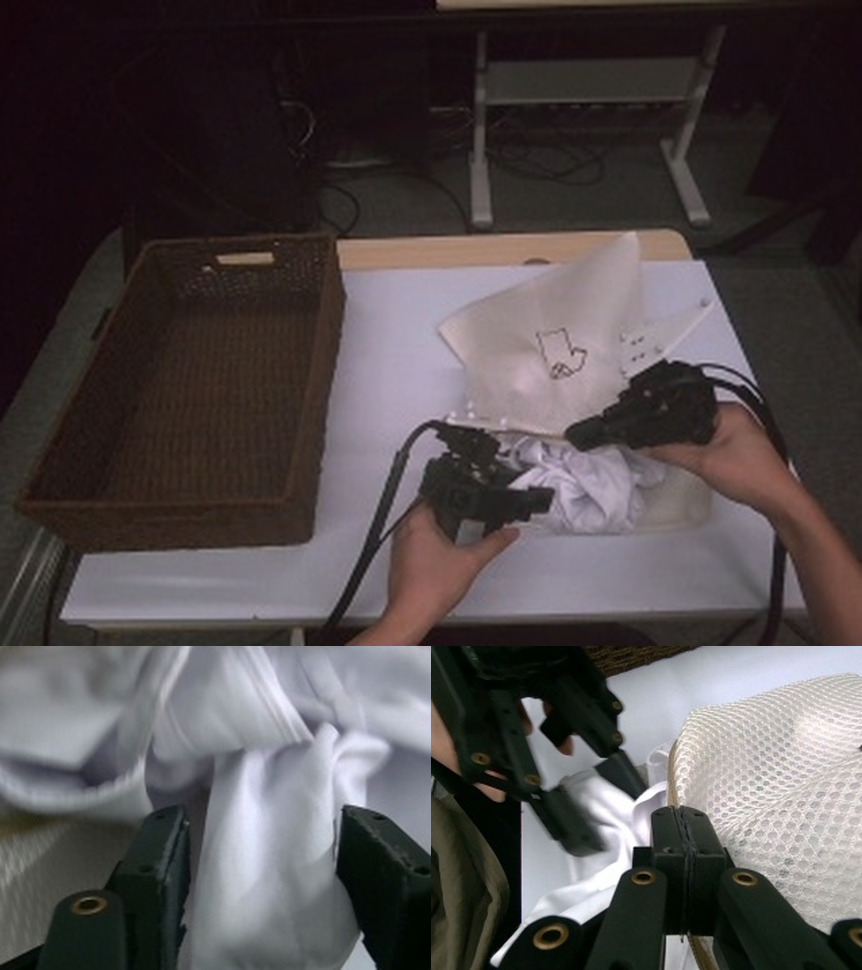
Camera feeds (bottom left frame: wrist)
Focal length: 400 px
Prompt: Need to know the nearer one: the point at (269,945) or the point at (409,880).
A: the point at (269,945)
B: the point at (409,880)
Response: B: the point at (409,880)

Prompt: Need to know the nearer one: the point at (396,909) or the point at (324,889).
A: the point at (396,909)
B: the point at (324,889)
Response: A: the point at (396,909)

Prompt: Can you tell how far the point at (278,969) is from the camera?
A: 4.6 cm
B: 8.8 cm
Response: B: 8.8 cm

